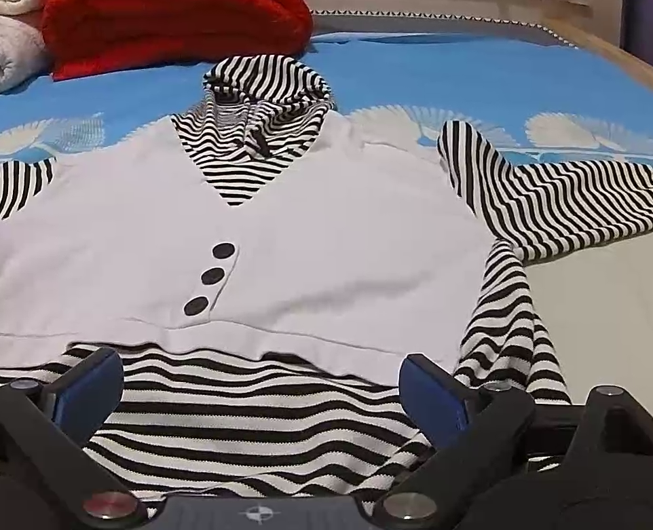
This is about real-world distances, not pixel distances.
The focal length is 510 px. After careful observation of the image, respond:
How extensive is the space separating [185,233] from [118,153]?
22.0 centimetres

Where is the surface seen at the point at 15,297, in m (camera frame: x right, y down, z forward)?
(-0.258, 0.030, 0.364)

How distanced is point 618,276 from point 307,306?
0.302 m

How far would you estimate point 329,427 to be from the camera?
0.285m

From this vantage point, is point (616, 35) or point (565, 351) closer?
point (565, 351)

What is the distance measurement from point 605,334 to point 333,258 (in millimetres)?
243

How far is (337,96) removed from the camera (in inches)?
31.88

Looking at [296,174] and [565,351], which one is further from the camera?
[296,174]

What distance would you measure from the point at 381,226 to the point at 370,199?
0.157 ft

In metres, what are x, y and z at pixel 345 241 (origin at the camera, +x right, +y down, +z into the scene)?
(0.017, -0.021, 0.451)

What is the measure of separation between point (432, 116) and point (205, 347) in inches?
21.74

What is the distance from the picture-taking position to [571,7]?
1340mm

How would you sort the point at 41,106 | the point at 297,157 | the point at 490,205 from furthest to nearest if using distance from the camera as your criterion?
the point at 41,106, the point at 297,157, the point at 490,205

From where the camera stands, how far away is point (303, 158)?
59.1 cm

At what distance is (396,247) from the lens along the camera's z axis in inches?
17.41

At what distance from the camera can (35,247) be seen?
425mm

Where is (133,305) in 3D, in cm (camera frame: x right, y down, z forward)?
(-15.0, 3.2, 37.4)

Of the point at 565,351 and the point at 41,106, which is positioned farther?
the point at 41,106

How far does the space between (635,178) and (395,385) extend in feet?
1.573

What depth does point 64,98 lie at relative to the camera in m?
0.832

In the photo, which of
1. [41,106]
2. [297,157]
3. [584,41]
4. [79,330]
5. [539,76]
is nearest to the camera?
[79,330]

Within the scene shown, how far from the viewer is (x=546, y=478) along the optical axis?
0.063 meters

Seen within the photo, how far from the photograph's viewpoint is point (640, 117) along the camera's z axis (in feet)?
2.567
